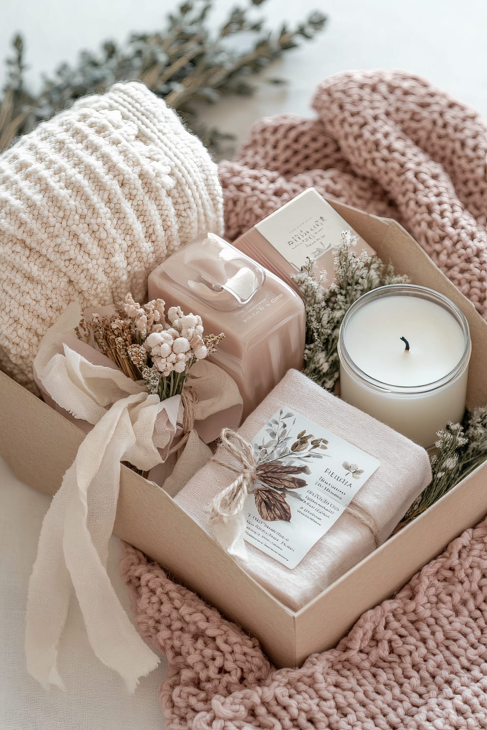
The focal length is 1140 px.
range to the dried flower sprig near (336,303) (millimeters) = 735
the cream ribbon distance to camera (millimeters) = 656
the folded pink towel physical width (millimeters) = 104
the cream ribbon physical width (millimeters) = 36
range to the folded pink towel (millimeters) = 635
the botanical illustration card observed depth (millimeters) = 645
